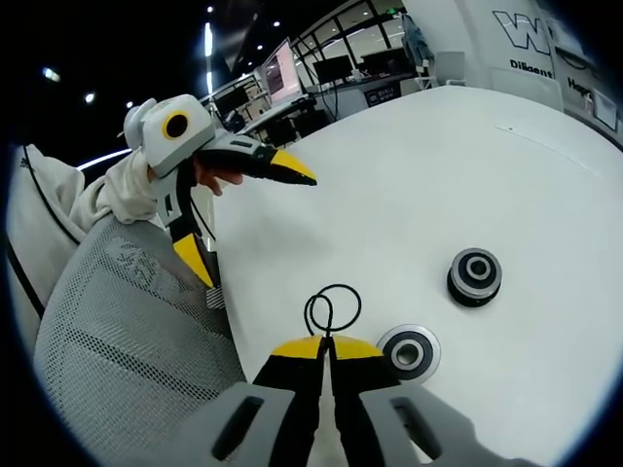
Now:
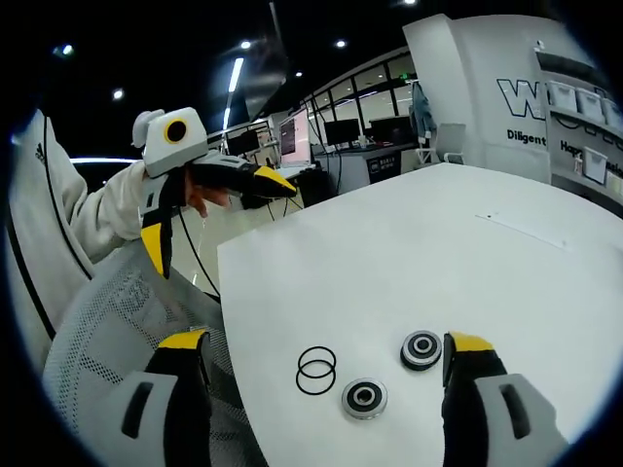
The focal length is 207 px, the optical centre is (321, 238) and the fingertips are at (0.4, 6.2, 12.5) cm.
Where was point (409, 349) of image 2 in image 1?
[461, 275]
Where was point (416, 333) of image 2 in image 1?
[465, 252]
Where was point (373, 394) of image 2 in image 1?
[420, 350]
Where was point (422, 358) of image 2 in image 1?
[480, 288]
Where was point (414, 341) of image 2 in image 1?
[465, 264]
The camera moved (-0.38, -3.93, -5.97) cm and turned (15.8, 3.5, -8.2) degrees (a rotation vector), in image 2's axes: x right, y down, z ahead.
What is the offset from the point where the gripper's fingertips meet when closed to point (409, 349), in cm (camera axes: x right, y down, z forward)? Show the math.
Same point in image 1: (461, 275)
Lens distortion: significant, but it mostly cancels in the depth
Corrected for the turn = (461, 275) rotated by (-15.8, -3.5, 8.2) degrees = (446, 357)
Disparity in x = 446 - 409 = 37 px
Pixels from centre = 446 - 321 = 125 px
Depth = (focal length · move right - pixels from centre · move ahead) / disparity = (207 · (-0.38) - 125 · (-5.97)) / 37 = (-78.66 - (-746.25)) / 37 = 667.59 / 37 = 18.0 cm
Right of the camera ≈ 9.2 cm
Down from the camera ≈ 11.6 cm
From the fingertips = (right, down, depth) - fingertips = (9.2, 11.6, 18.0) - (0.4, 6.2, 12.5) = (8.8, 5.4, 5.5) cm
Between the fingers? no
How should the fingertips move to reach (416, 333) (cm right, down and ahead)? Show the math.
Same point in image 1: (465, 252)
Lens distortion: too large to triangulate
Depth ≈ 18.5 cm
Right of the camera ≈ 10.0 cm
Down from the camera ≈ 9.9 cm
From the fingertips = (right, down, depth) - fingertips = (10.0, 9.9, 18.5) - (0.4, 6.2, 12.5) = (9.6, 3.7, 6.0) cm
Between the fingers? no
